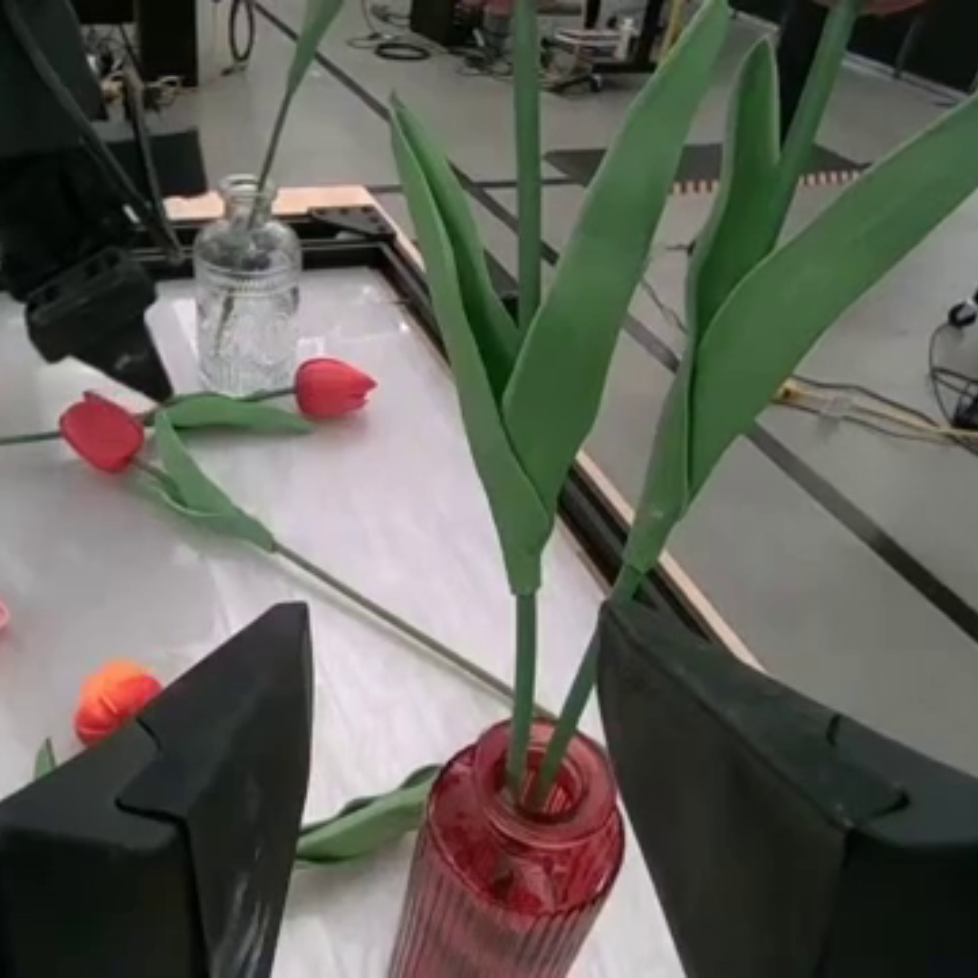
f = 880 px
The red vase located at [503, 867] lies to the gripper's right.
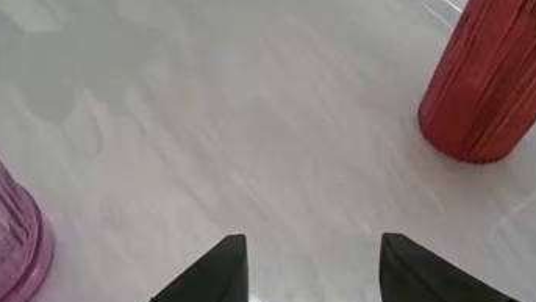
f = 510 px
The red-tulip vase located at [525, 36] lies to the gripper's right.
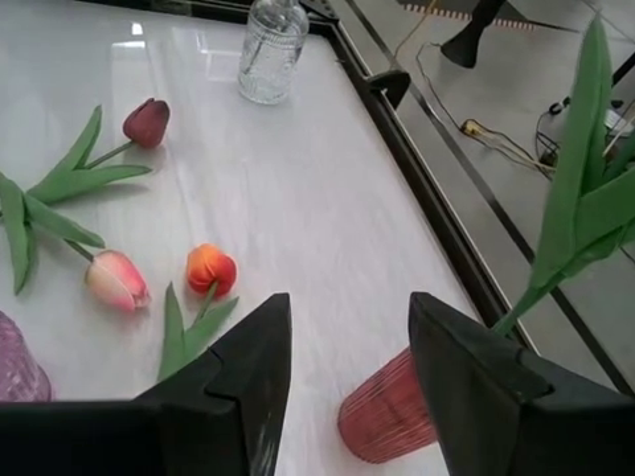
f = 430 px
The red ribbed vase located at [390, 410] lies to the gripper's right.
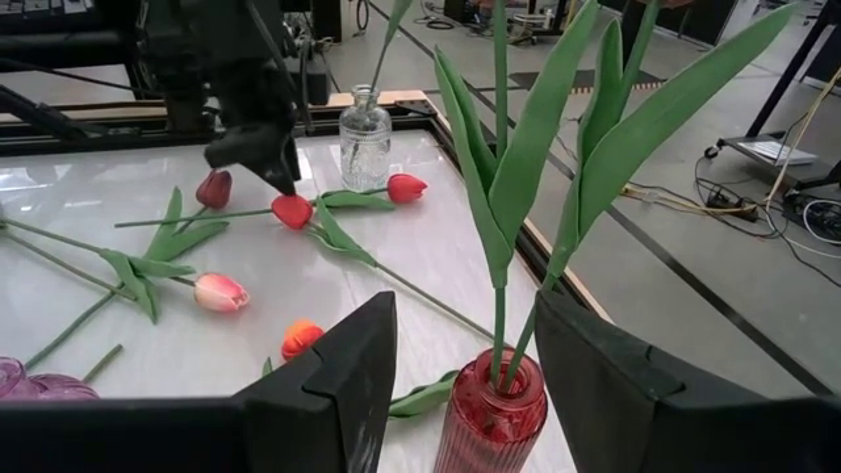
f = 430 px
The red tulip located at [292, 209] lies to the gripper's left.
